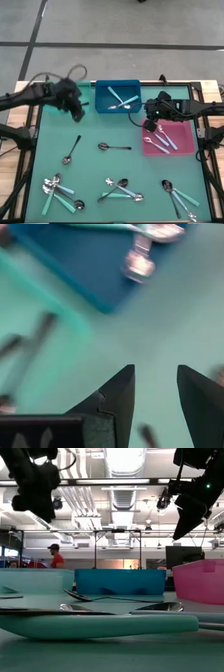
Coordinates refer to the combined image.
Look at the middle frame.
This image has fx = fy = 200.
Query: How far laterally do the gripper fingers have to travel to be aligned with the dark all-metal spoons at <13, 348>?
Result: left: 17.6 cm
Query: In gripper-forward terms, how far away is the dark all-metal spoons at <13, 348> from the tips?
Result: 14.6 cm
